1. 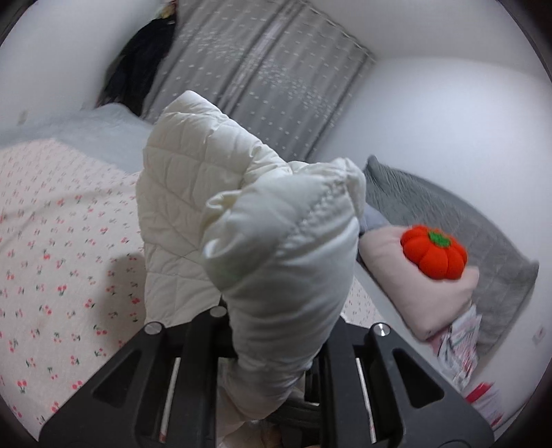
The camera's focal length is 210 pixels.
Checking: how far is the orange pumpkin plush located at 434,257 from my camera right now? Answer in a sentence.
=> The camera is 621 mm from the orange pumpkin plush located at 434,257.
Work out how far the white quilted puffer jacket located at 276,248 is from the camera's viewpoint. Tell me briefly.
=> Approximately 52 mm.
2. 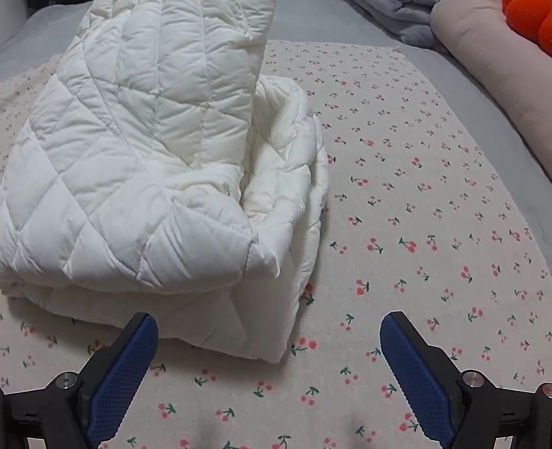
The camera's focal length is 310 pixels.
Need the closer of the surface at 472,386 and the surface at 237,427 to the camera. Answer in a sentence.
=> The surface at 472,386 is the nearer one.
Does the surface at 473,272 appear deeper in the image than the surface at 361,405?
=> yes
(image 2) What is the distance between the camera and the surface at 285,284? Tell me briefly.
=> 183 mm or so.
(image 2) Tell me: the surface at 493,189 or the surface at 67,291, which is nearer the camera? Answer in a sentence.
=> The surface at 67,291 is closer to the camera.
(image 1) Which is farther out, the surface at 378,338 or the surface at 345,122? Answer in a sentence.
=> I think the surface at 345,122.
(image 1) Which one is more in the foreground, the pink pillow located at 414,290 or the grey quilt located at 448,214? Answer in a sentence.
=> Pretty sure it's the pink pillow.
